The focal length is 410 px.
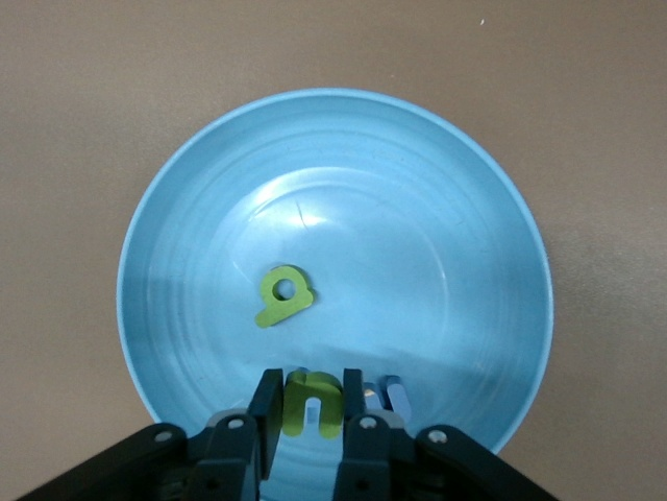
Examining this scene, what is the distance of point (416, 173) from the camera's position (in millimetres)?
184

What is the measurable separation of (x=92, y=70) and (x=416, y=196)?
0.178 m

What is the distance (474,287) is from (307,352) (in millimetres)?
88

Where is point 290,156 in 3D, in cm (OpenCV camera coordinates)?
(-2.2, -4.7, 19.1)

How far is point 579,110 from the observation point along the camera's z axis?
0.187m

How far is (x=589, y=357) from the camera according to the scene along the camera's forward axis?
0.653 ft

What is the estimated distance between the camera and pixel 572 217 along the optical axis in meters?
0.193

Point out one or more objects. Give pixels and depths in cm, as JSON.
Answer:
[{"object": "green arch-shaped letter", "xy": [313, 385], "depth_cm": 14.8}, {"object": "medium blue round plate", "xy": [438, 209], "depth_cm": 18.7}]

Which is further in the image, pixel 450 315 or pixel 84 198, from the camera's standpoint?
pixel 84 198

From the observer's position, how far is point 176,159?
0.183 m

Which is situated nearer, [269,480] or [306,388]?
[306,388]

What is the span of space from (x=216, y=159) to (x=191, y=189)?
0.019 metres

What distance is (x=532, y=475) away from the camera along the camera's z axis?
20.8 cm

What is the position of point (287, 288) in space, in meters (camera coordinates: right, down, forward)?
(-0.025, 0.017, 0.202)

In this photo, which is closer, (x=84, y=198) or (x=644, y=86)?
(x=644, y=86)

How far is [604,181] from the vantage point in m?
0.190

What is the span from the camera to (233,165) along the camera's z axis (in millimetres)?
191
